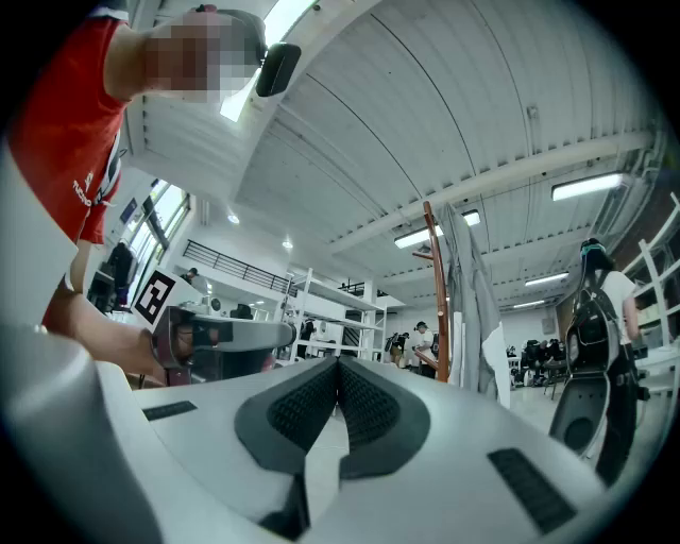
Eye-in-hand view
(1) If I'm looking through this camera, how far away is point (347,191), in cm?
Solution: 194.7cm
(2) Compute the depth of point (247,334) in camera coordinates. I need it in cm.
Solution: 13.2cm
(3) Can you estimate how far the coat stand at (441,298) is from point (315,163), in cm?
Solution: 186.2cm
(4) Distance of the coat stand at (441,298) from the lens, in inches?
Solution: 18.3in
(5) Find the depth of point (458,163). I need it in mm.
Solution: 1295mm
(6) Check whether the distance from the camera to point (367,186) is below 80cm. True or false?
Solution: False
